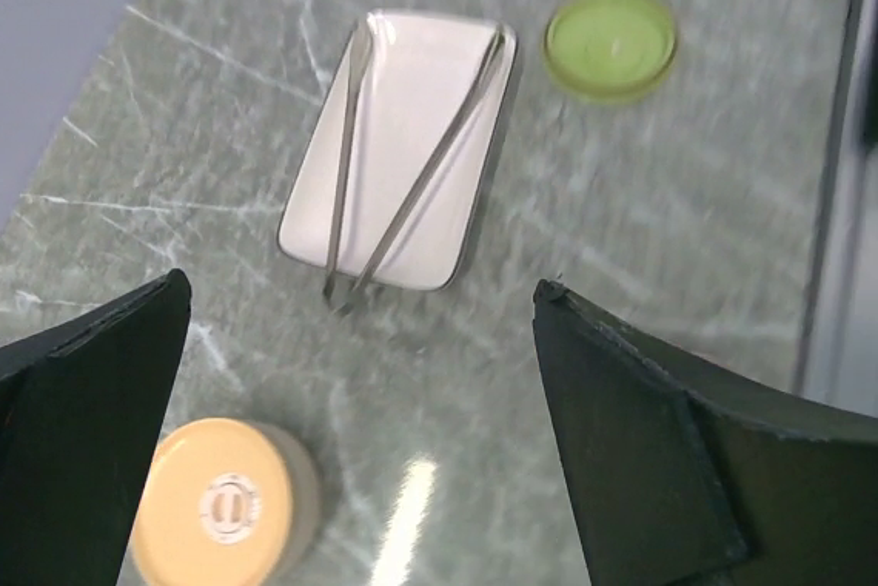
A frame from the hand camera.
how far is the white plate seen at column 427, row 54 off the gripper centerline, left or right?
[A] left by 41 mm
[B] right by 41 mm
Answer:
[B] right by 41 mm
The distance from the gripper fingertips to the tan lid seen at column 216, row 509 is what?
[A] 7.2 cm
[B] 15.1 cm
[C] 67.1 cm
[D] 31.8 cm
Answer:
[D] 31.8 cm
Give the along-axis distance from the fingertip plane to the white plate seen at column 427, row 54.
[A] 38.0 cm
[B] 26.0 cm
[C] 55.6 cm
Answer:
[A] 38.0 cm
